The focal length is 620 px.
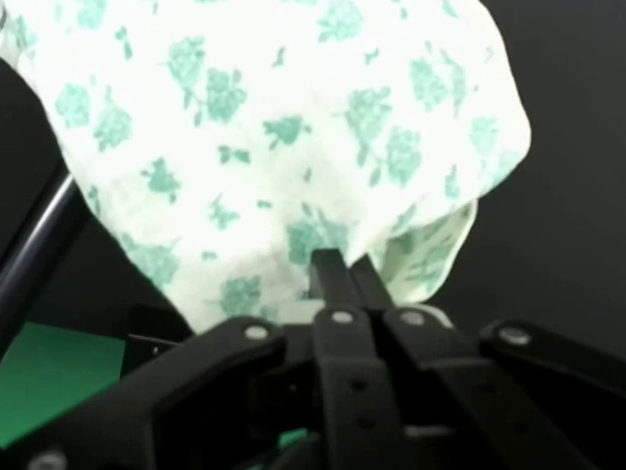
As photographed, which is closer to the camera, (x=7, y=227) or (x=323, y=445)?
(x=323, y=445)

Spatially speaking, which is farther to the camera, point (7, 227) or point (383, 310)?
point (7, 227)

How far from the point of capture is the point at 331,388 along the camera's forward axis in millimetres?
98

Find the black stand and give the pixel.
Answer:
(14,279)

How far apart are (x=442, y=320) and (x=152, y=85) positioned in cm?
9.0

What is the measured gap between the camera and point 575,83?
40.1 cm

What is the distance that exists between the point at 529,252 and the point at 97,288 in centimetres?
31.0

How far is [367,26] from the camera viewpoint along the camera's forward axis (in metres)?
0.158

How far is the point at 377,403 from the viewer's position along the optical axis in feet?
0.315

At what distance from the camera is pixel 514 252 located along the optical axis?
46.0cm

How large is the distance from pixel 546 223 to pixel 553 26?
0.440ft

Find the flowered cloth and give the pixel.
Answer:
(261, 109)

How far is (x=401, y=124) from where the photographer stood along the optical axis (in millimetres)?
158

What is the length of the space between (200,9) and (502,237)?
0.343m

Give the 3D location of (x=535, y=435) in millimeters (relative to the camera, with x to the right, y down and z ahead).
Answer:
(30, 28, 92)

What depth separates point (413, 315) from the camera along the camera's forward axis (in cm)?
13.3

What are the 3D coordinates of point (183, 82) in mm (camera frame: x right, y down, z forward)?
(-33, -39, 155)

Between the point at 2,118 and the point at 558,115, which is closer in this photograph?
the point at 2,118

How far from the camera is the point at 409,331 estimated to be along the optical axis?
12.7 cm
